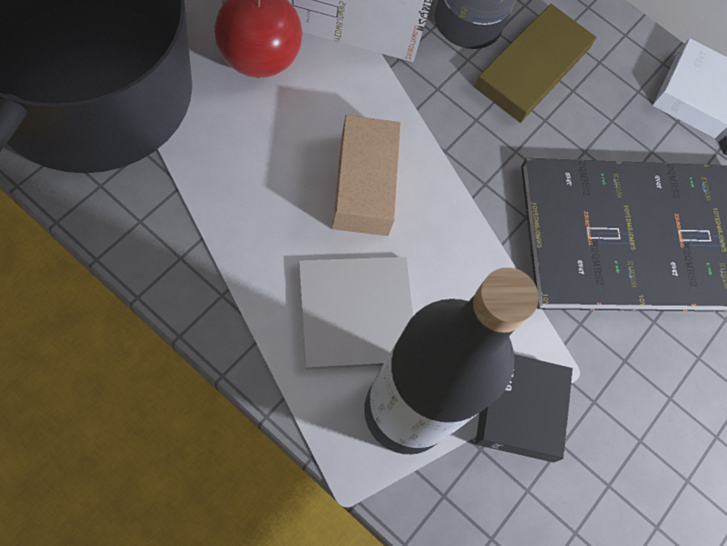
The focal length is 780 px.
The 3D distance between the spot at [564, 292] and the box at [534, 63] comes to 9.9 inches.
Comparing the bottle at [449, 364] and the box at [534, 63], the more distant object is the box.
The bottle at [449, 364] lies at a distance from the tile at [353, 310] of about 9.4 inches.
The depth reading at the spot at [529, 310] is 15.6 inches.
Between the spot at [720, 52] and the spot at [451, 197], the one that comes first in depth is the spot at [451, 197].
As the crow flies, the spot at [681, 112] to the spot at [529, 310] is 20.6 inches.
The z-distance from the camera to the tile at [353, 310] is 27.3 inches.
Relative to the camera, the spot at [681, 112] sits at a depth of 32.1 inches.
